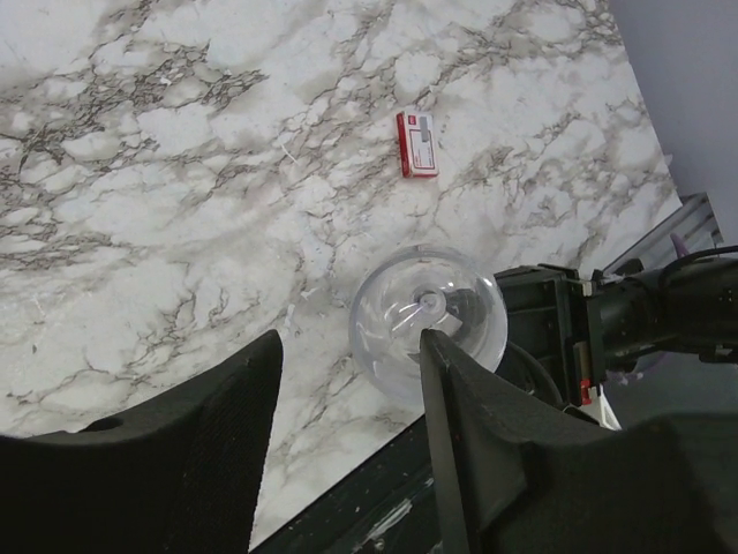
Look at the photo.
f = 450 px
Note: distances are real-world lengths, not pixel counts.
Q: From pixel (536, 174), how far is pixel (695, 255)?
A: 0.243 m.
Q: how far between pixel (325, 296) and pixel (210, 49)
A: 0.248 m.
Q: What's the camera's distance to pixel (210, 49)?
A: 0.405 m.
Q: Depth estimate for pixel (536, 174), please.
A: 0.578 m.
Q: Please report the distance between the lens and pixel (213, 396).
A: 0.088 m.
Q: Is pixel (363, 118) in excess of 0.3 m from the lens?
A: Yes.
Q: How far is pixel (213, 396) from pixel (292, 394)?
A: 0.347 m.
